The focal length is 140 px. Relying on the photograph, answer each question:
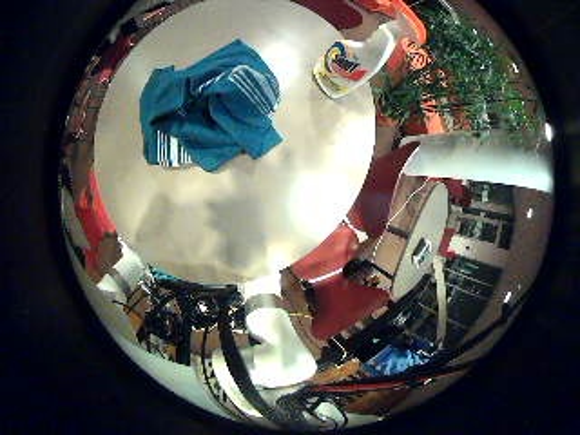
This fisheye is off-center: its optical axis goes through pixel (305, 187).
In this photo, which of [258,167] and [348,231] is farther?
[348,231]

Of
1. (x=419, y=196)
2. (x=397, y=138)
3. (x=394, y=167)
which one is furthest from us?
(x=419, y=196)

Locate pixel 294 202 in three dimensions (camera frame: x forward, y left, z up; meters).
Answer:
(0.316, 0.031, -0.046)

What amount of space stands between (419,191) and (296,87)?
295.6 centimetres

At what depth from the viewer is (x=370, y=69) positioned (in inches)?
7.79

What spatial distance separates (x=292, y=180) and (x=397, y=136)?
1985mm

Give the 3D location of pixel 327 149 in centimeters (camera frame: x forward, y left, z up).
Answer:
(33.6, -4.9, 8.3)

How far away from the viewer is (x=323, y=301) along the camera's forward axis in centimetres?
64.2

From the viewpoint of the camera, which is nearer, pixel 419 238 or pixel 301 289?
pixel 419 238

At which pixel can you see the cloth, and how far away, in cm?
[211, 107], 17.0 cm

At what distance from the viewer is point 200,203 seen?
0.236 meters

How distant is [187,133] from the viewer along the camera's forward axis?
150mm

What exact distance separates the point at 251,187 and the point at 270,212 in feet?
0.237

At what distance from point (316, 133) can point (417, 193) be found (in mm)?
2840

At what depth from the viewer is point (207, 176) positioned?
0.239 metres

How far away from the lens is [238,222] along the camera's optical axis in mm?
270

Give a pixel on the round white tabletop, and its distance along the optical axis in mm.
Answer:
(272, 182), 294 mm

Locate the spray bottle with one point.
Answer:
(356, 58)

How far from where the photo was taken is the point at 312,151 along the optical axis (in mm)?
323

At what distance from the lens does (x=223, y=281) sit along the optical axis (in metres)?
0.260
